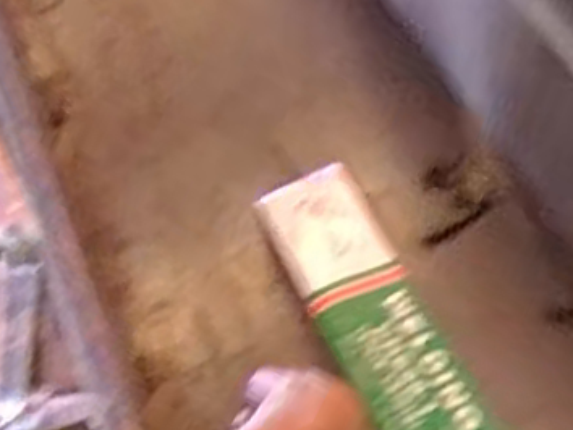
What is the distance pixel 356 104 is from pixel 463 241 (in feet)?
0.734

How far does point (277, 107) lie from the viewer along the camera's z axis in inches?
43.56

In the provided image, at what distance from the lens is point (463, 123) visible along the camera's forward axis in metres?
1.051

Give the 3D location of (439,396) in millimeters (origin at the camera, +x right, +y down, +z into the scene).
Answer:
(111, 132, 760)

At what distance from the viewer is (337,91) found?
3.616 ft

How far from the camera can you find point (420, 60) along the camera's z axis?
111.9 cm

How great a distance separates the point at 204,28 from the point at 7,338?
1.329ft

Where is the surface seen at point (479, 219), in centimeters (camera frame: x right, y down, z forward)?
(16.9, 0.4, 92.2)

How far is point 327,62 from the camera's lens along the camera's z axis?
1129 millimetres

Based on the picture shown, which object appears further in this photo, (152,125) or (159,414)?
(152,125)

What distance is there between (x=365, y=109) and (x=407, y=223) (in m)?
0.162

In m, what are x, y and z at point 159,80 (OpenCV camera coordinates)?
(-0.134, -0.142, 1.127)

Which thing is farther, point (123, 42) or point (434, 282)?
point (123, 42)

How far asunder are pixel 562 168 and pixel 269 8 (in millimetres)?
469

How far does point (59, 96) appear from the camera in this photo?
1.097 meters

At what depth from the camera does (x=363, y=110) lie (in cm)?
108.1

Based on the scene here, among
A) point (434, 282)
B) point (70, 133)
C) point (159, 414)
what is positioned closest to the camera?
point (159, 414)

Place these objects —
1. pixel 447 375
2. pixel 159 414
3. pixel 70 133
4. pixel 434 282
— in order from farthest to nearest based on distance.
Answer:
1. pixel 70 133
2. pixel 434 282
3. pixel 159 414
4. pixel 447 375

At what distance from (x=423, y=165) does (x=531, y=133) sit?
164 mm

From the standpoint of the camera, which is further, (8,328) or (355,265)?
(8,328)

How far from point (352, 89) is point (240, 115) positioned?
0.119 metres

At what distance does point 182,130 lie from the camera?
1.095 meters

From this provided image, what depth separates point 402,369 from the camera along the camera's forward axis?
774mm
